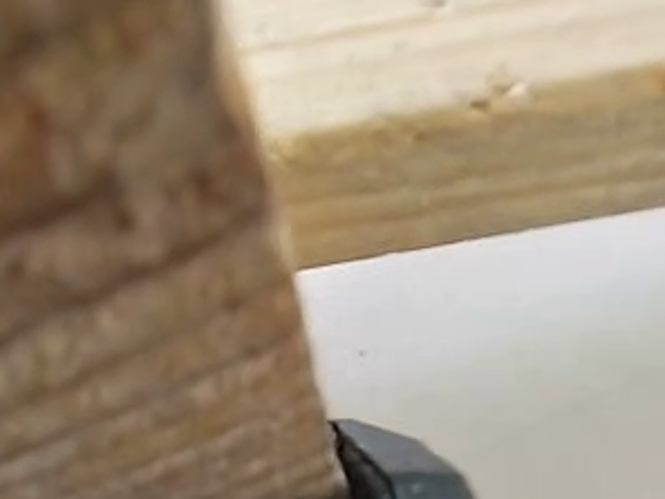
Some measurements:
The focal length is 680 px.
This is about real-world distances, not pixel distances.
<question>How far is the spot at (x=314, y=66) located from the spot at (x=361, y=57)?</question>
<answer>0.006 metres</answer>
<question>From the spot at (x=442, y=168), how far is the spot at (x=319, y=479)?</question>
<answer>0.041 metres</answer>
<question>In terms of depth, which comes first from the camera: the spot at (x=106, y=175) or the spot at (x=314, y=66)?</question>
<answer>The spot at (x=106, y=175)</answer>
